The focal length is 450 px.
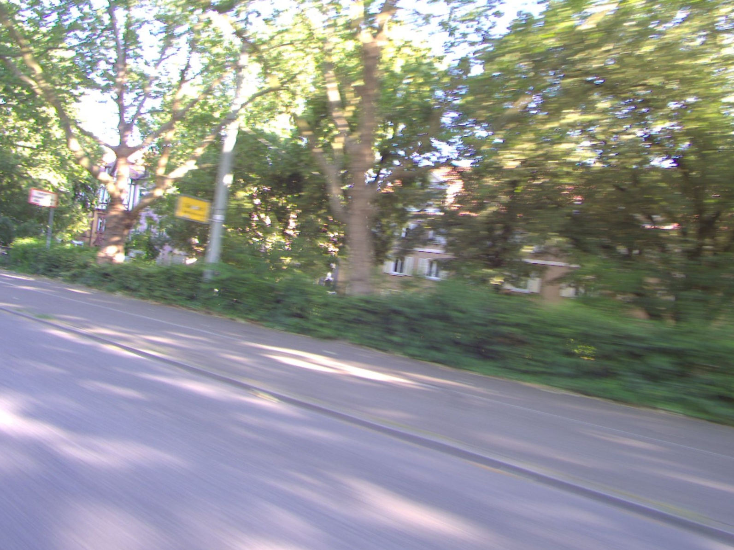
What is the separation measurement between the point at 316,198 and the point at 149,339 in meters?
15.6

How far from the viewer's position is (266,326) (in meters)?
11.9

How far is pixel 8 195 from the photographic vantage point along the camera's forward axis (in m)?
25.8

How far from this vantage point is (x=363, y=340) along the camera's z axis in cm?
1017

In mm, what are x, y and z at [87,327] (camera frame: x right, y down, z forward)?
(-5522, 1000, 9101)

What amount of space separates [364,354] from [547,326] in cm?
360

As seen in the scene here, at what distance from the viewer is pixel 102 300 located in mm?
14015

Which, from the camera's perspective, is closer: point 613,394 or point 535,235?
point 613,394

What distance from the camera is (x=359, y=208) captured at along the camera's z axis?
10998mm

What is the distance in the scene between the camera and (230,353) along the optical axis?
26.7 ft

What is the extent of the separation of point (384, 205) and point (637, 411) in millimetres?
23315

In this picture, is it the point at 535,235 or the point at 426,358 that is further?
the point at 535,235

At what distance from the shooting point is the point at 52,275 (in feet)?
61.5

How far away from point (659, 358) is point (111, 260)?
57.7 feet

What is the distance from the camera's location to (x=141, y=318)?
36.5ft

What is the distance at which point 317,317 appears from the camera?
10936 millimetres

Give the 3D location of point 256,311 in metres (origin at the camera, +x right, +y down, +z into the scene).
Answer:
(-2.94, 0.95, 12.18)

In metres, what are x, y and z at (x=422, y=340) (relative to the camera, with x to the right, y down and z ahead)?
(1.17, 1.32, 9.46)

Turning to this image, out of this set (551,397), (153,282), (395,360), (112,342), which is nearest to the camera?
(551,397)

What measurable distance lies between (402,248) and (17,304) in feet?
39.5

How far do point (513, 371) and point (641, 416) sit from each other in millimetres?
2278

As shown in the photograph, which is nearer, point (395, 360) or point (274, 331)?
point (395, 360)

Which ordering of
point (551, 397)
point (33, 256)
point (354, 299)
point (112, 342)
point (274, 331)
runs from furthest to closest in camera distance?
point (33, 256)
point (274, 331)
point (354, 299)
point (112, 342)
point (551, 397)
